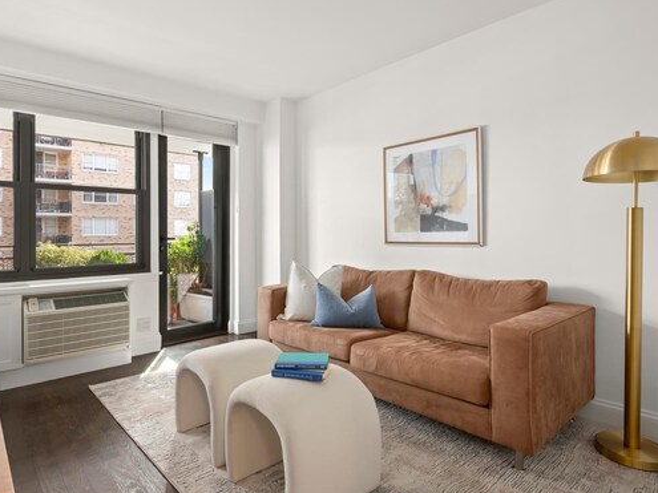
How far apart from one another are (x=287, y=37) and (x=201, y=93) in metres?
1.33

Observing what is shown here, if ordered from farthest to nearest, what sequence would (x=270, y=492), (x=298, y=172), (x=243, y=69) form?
(x=298, y=172) > (x=243, y=69) > (x=270, y=492)

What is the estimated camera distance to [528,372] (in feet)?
6.52

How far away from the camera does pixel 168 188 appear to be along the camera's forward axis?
420cm

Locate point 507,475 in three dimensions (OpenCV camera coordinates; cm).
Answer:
(81, 104, 205)

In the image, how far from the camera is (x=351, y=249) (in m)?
4.05

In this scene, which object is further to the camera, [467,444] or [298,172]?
[298,172]

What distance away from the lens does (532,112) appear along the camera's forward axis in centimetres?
287

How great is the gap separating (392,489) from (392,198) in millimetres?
2302

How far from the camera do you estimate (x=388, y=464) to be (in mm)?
2125

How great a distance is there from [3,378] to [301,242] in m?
2.78

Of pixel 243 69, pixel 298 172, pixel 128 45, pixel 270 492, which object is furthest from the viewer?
pixel 298 172

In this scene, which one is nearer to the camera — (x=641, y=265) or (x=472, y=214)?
(x=641, y=265)

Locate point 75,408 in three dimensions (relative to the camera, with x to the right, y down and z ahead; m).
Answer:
(-1.65, 1.05, 2.70)

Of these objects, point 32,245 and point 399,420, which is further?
point 32,245

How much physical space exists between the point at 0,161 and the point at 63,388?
1.84 m

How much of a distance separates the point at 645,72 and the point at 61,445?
12.3ft

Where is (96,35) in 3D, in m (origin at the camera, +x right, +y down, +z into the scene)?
(-1.67, -1.51, 2.92)

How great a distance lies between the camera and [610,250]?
2.58 metres

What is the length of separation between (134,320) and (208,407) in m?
1.73

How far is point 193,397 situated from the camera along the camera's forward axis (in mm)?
2432

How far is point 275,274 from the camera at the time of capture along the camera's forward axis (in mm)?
4468

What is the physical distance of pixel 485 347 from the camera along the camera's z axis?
2707 mm
